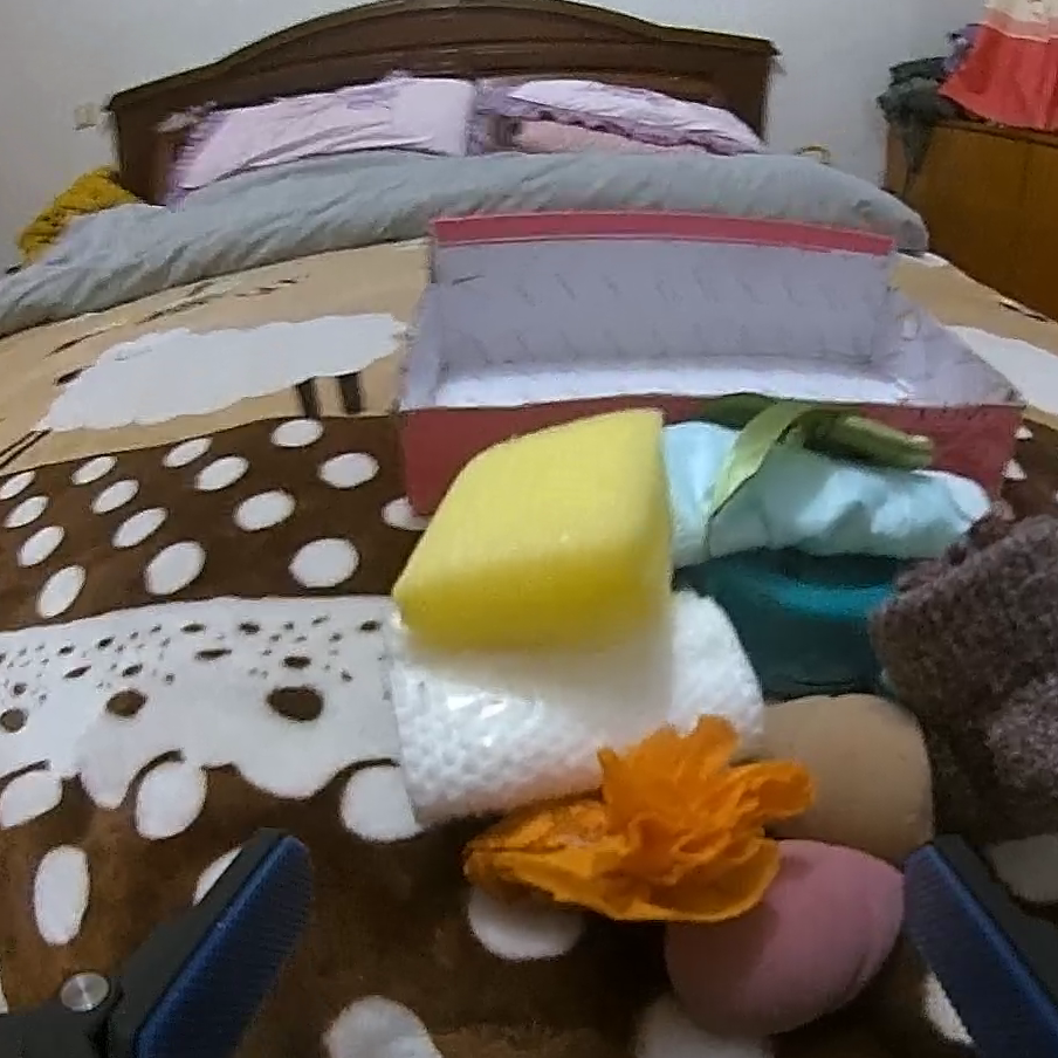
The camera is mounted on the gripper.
Sliding the orange cloth near x=670, y=845 over to the pink box near x=547, y=317 would move it in the image in this vertical direction: up.
For the yellow sponge versus the pink box near x=547, y=317 in the camera frame, the vertical direction is down.
toward the yellow sponge, the camera-relative depth direction for the pink box near x=547, y=317: closer
the orange cloth near x=670, y=845 is the destination; in depth from the camera, the pink box near x=547, y=317 goes closer
